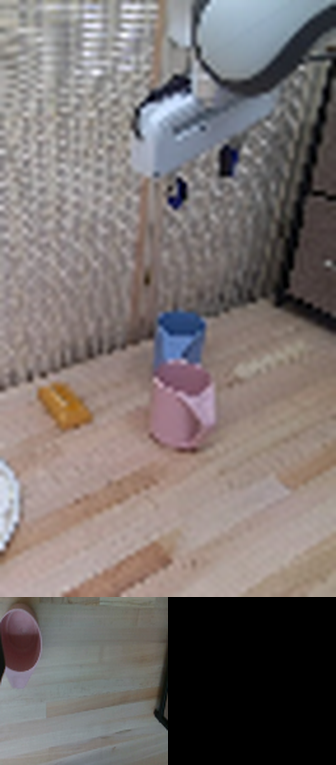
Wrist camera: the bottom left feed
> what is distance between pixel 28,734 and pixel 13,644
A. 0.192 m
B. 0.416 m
A
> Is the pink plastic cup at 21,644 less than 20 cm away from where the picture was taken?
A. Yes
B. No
B
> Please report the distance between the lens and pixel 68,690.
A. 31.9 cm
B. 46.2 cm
B
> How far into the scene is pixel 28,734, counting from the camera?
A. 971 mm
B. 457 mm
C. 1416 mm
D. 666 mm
B
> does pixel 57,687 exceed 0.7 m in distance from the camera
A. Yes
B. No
B
